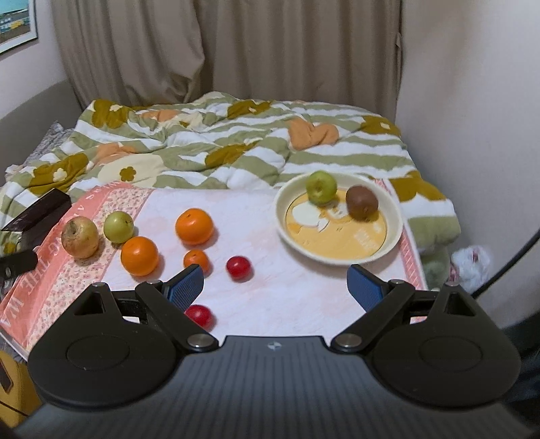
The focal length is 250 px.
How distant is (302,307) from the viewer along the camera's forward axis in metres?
0.291

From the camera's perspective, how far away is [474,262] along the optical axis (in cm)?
58.4

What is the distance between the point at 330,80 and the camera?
133.0cm

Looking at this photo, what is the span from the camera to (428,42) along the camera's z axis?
772 mm

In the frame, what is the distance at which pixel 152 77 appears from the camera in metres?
1.222

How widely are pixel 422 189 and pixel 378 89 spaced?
3.364 ft

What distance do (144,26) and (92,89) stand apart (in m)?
0.607

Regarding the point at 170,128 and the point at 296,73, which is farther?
the point at 296,73

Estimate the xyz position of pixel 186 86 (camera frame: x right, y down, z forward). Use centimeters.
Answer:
(-50.9, -71.3, 130.8)

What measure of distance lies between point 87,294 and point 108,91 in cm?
178.4

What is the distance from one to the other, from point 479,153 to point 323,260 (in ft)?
2.384

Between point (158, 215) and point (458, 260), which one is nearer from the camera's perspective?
point (158, 215)

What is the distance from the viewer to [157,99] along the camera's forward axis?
1.323 m

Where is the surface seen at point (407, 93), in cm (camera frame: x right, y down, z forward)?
(69.5, -59.2, 108.0)

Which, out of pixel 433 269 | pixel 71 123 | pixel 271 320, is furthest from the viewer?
pixel 71 123

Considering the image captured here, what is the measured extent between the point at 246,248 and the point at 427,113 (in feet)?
3.392

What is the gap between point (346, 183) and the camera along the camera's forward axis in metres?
0.437

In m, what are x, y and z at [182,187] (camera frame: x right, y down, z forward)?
(-0.290, -0.066, 0.767)

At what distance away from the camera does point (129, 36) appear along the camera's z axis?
103.2cm

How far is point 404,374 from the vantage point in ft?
0.132

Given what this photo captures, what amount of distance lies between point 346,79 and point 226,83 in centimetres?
71.8

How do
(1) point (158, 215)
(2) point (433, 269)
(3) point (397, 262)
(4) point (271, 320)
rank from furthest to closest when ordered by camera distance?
(2) point (433, 269)
(1) point (158, 215)
(3) point (397, 262)
(4) point (271, 320)

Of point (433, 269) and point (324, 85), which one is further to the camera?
point (324, 85)
